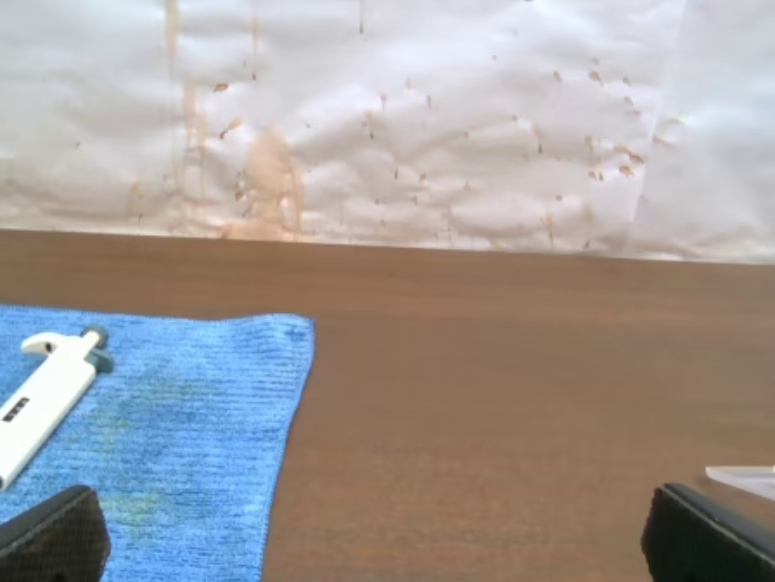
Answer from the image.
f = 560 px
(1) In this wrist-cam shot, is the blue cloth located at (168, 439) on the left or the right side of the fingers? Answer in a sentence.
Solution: In this image, the blue cloth located at (168, 439) sits on the gripper's left.
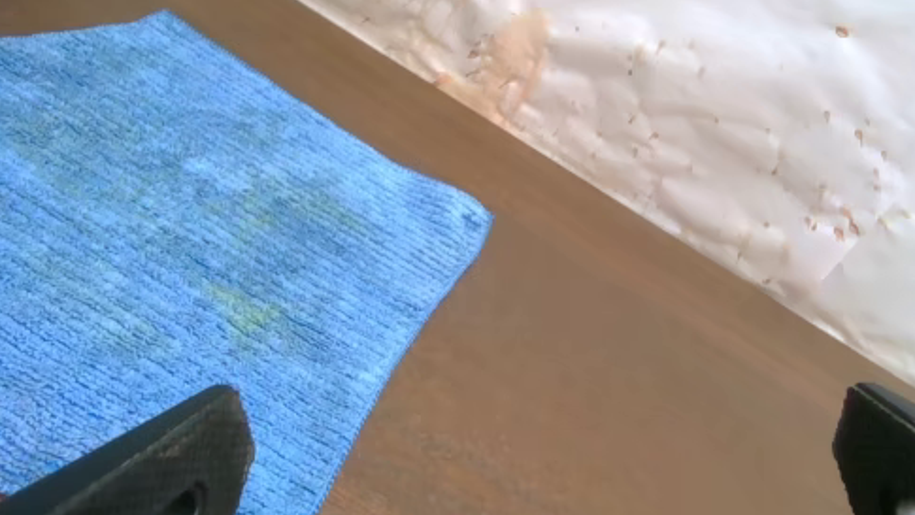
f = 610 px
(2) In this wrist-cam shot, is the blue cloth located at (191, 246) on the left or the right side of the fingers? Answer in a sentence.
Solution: In this image, the blue cloth located at (191, 246) sits on the gripper's left.
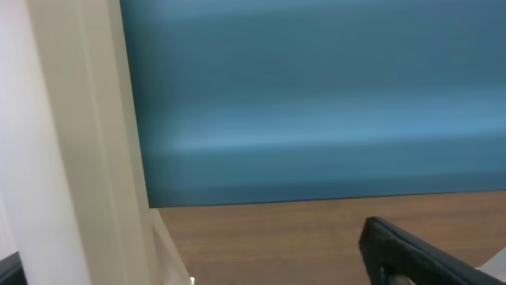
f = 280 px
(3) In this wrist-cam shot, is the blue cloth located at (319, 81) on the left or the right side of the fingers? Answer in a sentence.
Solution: In this image, the blue cloth located at (319, 81) sits on the gripper's right.
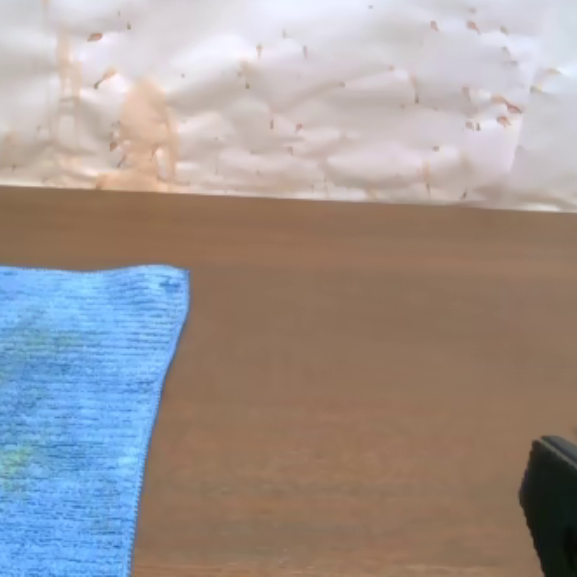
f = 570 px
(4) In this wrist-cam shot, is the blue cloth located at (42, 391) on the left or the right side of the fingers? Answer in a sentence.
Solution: In this image, the blue cloth located at (42, 391) sits on the gripper's left.
